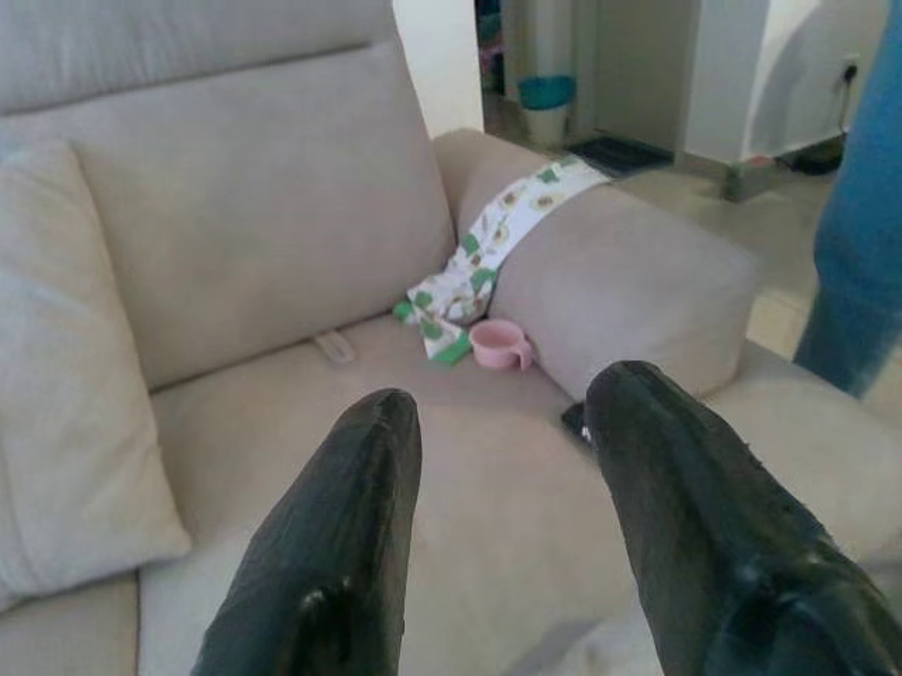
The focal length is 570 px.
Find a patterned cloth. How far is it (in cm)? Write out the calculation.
Pixel: (486, 259)
Opposite edges: (424, 338), (583, 159)
Size in the image = √((583 - 424)² + (338 - 159)²) = 239 px
Actual size ≈ 38.6 cm
Depth = focal length × actual size / size in the image = 570 × 38.6 / 239 = 92.1 cm
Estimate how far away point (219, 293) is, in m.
0.859
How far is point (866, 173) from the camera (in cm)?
82.4
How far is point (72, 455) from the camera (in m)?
0.589
